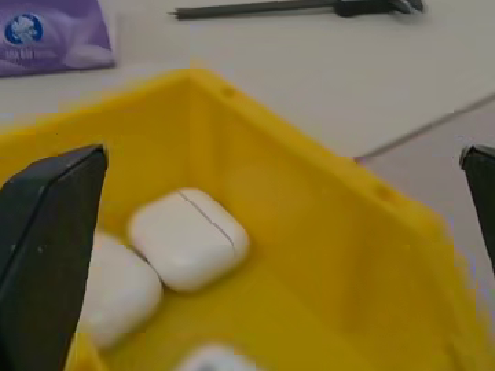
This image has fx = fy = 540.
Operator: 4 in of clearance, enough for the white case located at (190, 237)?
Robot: yep
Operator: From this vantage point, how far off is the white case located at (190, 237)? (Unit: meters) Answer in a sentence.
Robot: The white case located at (190, 237) has a depth from the camera of 0.232 m.
